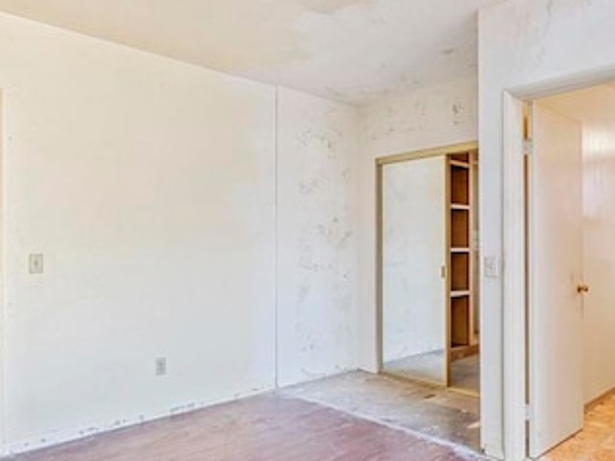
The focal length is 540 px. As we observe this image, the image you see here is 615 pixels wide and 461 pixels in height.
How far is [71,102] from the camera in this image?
3.69 metres

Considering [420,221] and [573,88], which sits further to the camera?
[420,221]

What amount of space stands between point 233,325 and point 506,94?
2.71 metres

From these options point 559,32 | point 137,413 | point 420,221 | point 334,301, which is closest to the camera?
point 559,32

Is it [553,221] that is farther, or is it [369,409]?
[369,409]

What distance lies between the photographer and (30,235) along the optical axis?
11.6 ft

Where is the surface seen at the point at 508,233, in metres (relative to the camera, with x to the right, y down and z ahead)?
(1.12, 0.02, 2.84)

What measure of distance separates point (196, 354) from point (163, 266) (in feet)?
2.32

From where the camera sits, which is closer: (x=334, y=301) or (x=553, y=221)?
(x=553, y=221)

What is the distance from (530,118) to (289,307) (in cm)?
264

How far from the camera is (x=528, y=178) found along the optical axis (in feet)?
9.44

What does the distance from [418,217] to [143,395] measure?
3472 millimetres

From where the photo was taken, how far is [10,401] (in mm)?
3427

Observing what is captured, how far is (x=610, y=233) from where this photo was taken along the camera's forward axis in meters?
3.97

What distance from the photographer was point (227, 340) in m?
4.34

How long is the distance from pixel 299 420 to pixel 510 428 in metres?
1.51

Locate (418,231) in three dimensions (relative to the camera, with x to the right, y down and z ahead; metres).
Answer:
(1.30, 0.01, 6.06)

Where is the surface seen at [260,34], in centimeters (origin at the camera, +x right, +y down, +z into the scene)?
(-27, -124, 357)

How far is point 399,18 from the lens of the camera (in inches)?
128

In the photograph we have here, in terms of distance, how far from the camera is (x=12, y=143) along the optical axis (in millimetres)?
3503

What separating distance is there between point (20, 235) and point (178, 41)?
155 centimetres

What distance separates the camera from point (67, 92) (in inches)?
145

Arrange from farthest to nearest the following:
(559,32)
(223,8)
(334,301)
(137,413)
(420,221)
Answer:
(420,221) > (334,301) > (137,413) > (223,8) > (559,32)
